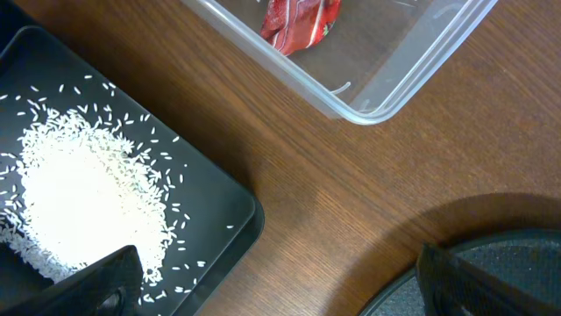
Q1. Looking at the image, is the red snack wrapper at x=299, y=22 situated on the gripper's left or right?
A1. Right.

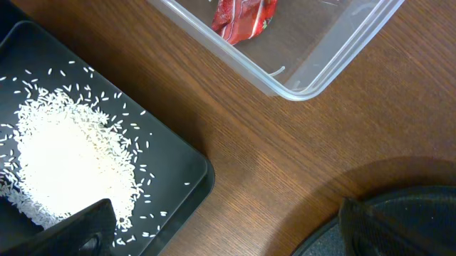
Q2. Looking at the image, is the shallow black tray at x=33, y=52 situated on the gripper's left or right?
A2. Left.

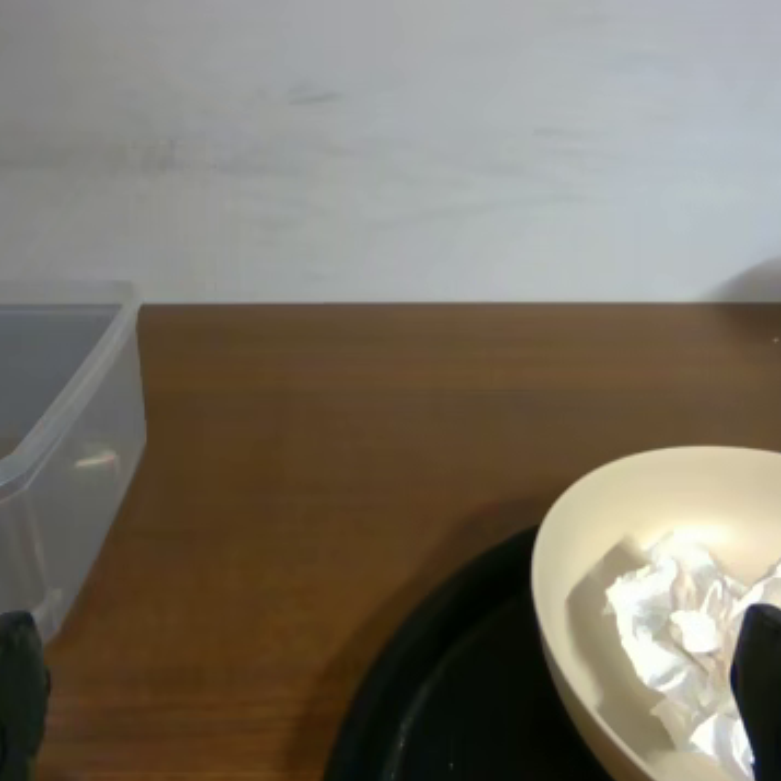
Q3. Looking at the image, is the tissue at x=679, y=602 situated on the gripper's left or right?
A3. Right.

